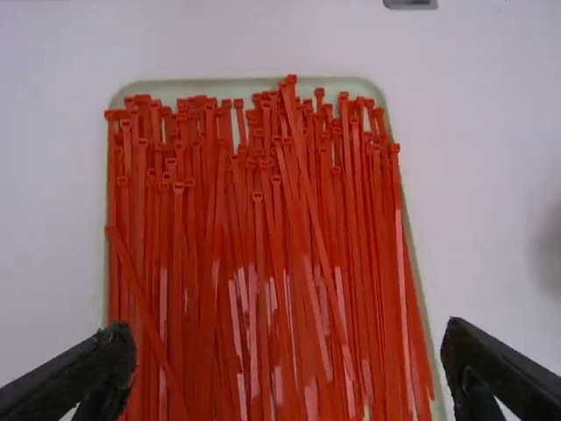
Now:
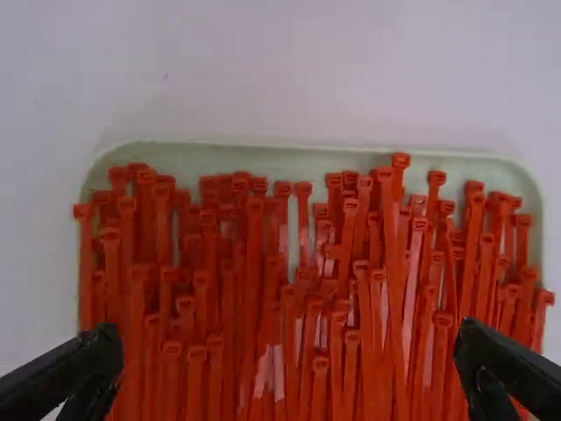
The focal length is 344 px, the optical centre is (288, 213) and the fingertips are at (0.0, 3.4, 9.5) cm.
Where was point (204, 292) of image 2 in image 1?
[182, 154]
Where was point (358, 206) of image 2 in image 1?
[270, 105]
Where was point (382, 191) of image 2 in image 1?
[283, 96]
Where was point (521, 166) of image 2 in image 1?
[371, 81]
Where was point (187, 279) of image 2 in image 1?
[171, 148]
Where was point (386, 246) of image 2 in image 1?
[290, 127]
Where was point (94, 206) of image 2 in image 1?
[115, 115]
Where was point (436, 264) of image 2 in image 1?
[326, 139]
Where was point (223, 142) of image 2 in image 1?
[189, 79]
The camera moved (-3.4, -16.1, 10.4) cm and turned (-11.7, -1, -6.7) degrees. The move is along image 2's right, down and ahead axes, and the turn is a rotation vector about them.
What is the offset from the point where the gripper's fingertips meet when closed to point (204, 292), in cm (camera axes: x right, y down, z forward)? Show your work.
In image 1: (182, 154)
Lens distortion: small
Without the rotation = (182, 154) rotated by (11.7, 1, 6.7) degrees = (194, 66)
Parallax in y = 66 - 292 = -226 px
Pixels from centre = 66 - 213 = -147 px
Depth = (focal length * move down - pixels from centre * move ahead) / parallax = (344 * (-16.1) - (-147) * 10.4) / (-226) = (-5538.4 - (-1528.8)) / (-226) = -4009.6 / (-226) = 17.7 cm
Right of the camera = (x - centre x) * depth / focal length = (204 - 288) * 17.7 / 344 = -4.3 cm
Down from the camera = (y - centre y) * depth / focal length = (292 - 213) * 17.7 / 344 = 4.1 cm
Offset = (right, down, depth) - fingertips = (-4.3, 4.1, 17.7) - (0.0, 3.4, 9.5) = (-4.3, 0.7, 8.2) cm
If I closed now, would that point be between the fingertips? no
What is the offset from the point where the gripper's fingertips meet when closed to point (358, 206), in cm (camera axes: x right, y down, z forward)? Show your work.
In image 1: (270, 105)
Lens distortion: small
Without the rotation = (270, 105) rotated by (11.7, 1, 6.7) degrees = (293, 20)
Parallax in y = 20 - 206 = -186 px
Pixels from centre = 20 - 213 = -193 px
Depth = (focal length * move down - pixels from centre * move ahead) / parallax = (344 * (-16.1) - (-193) * 10.4) / (-186) = (-5538.4 - (-2007.2)) / (-186) = -3531.2 / (-186) = 19.0 cm
Right of the camera = (x - centre x) * depth / focal length = (358 - 288) * 19.0 / 344 = 3.9 cm
Down from the camera = (y - centre y) * depth / focal length = (206 - 213) * 19.0 / 344 = -0.4 cm
Offset = (right, down, depth) - fingertips = (3.9, -0.4, 19.0) - (0.0, 3.4, 9.5) = (3.9, -3.8, 9.5) cm
If I closed now, would that point be between the fingertips? no
